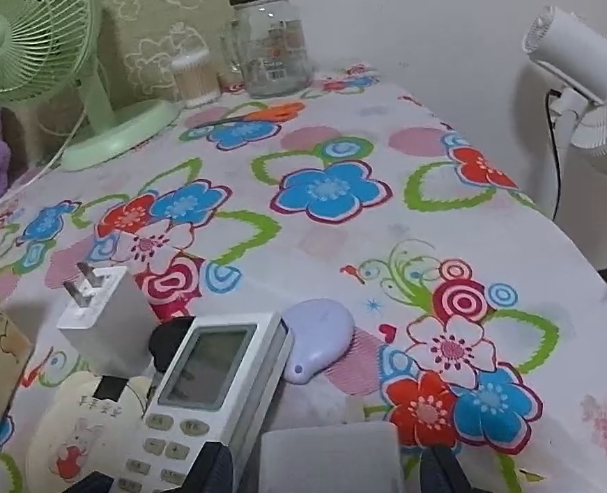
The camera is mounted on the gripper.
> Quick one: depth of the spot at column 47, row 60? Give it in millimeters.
I'd estimate 376 millimeters.
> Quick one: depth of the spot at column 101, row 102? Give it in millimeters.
I'd estimate 505 millimeters.
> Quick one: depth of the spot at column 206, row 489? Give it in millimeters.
I'd estimate 85 millimeters.
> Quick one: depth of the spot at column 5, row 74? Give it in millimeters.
I'd estimate 364 millimeters.
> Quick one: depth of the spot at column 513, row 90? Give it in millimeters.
I'd estimate 686 millimeters.
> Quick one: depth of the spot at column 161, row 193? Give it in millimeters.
I'd estimate 358 millimeters.
